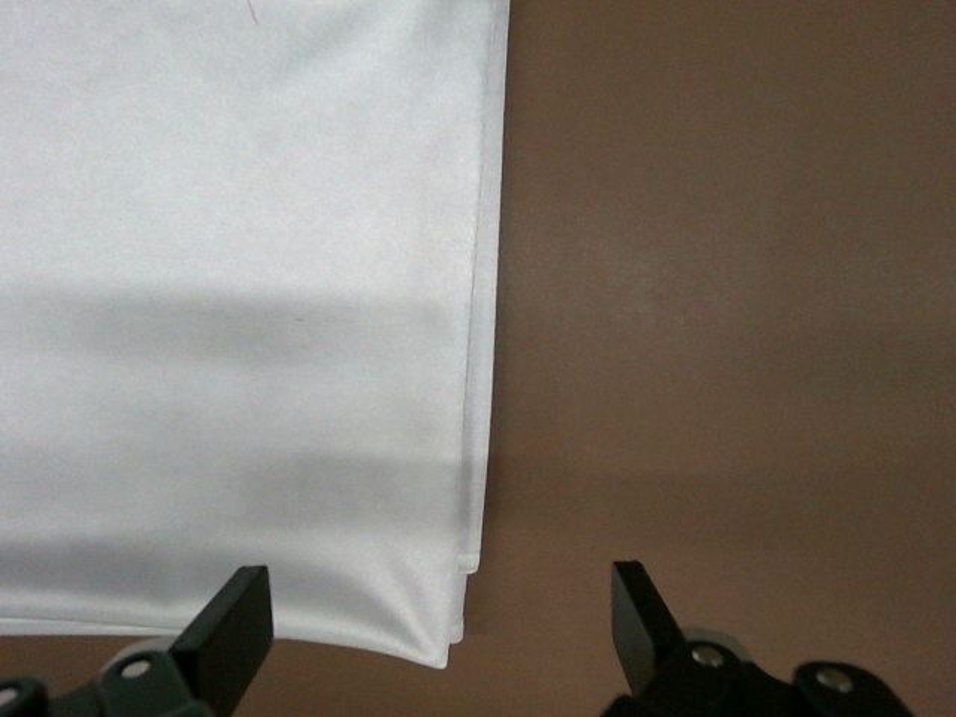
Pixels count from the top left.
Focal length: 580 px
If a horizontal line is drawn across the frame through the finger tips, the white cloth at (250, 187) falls above it.
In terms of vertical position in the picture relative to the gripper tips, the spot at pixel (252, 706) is further down.
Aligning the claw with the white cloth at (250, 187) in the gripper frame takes 9 cm to the left and 13 cm up.
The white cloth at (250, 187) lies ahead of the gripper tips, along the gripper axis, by 12 cm.
